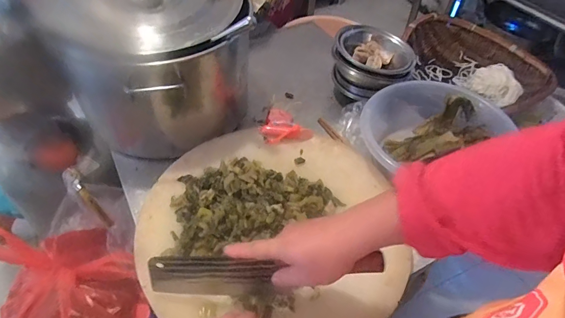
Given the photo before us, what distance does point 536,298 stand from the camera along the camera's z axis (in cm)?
26.9

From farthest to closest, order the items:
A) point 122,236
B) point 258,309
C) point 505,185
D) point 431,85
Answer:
point 122,236, point 431,85, point 258,309, point 505,185

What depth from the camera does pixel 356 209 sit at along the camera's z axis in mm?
377

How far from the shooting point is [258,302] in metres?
0.48

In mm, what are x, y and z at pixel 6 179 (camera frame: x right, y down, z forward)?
(-734, 55, 986)

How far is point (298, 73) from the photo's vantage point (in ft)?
2.93

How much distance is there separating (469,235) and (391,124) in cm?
49.1

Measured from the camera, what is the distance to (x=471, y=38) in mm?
1102

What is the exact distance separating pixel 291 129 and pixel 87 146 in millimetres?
663

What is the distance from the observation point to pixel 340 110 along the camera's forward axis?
0.81 m

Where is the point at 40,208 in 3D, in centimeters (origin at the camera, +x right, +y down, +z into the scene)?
(-67.5, 13.7, 103.3)

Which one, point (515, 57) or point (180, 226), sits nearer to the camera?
point (180, 226)

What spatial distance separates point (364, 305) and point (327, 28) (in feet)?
4.04

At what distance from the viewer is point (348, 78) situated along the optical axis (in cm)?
75.5

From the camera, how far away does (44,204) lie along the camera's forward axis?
1.02 meters

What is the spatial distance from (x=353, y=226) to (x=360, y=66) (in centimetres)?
44.1

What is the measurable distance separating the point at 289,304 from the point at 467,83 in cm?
86.1

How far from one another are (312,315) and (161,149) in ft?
1.34

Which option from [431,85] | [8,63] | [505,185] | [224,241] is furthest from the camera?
[8,63]

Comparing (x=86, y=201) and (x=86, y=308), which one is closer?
(x=86, y=308)

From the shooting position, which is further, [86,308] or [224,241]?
[86,308]

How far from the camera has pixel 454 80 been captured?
41.81 inches

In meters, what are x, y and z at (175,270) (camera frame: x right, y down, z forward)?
(-0.132, 0.138, 0.457)
